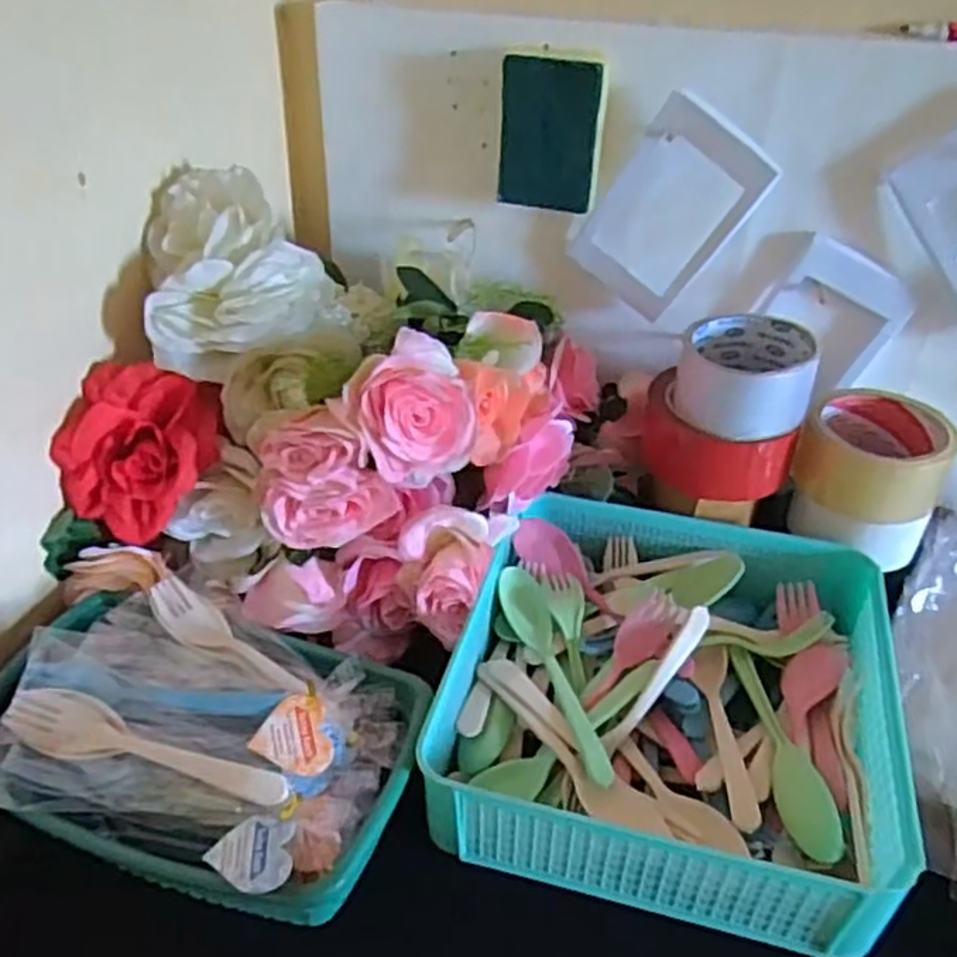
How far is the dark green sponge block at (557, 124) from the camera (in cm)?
59.9
